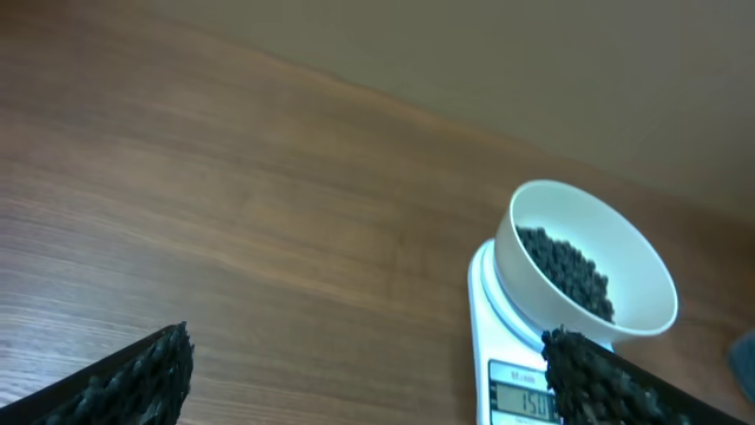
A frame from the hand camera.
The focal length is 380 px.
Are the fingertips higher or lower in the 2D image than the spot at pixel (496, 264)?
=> lower
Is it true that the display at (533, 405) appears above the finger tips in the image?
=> no
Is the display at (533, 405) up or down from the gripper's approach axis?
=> down
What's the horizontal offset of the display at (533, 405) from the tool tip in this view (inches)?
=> right: 5.1
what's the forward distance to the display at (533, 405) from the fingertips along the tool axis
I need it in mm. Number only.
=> 144
